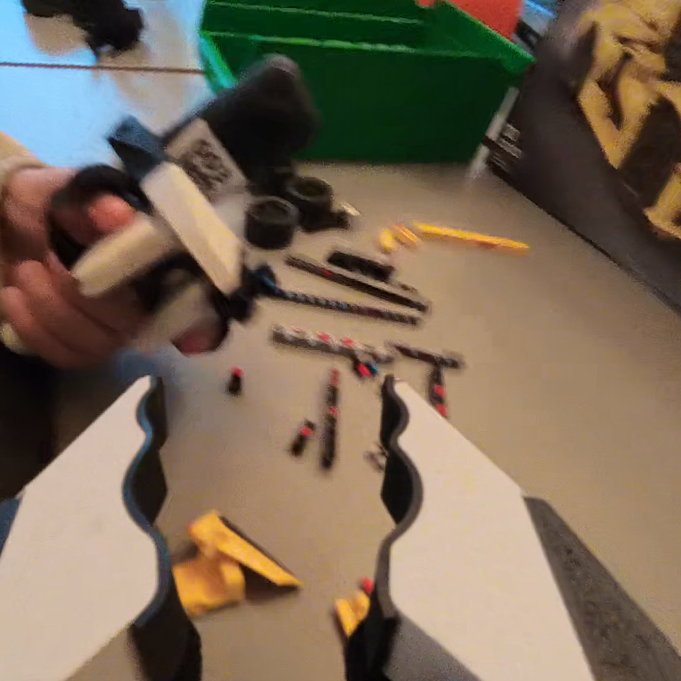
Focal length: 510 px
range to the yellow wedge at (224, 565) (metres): 0.21
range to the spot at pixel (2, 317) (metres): 0.25
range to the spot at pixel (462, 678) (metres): 0.06
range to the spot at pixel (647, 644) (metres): 0.07
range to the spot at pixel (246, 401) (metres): 0.30
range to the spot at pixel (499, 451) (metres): 0.32
